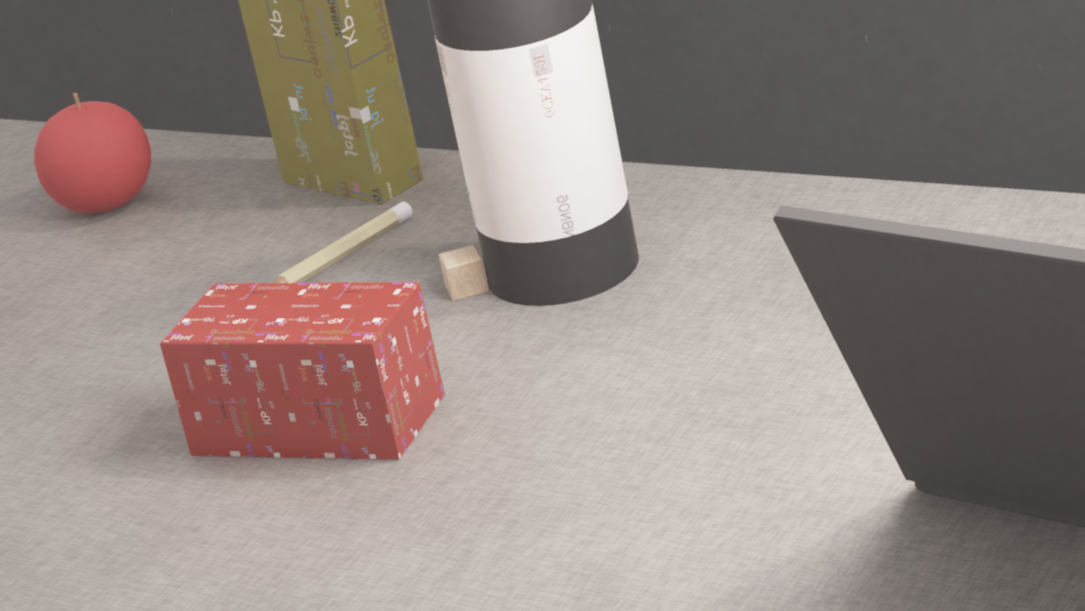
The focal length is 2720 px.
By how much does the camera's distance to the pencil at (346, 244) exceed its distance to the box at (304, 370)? approximately 0.24 m
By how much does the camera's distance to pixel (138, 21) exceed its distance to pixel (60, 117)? approximately 0.37 m
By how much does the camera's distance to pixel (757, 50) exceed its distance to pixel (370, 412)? approximately 0.44 m
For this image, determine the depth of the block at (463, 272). approximately 1.54 m
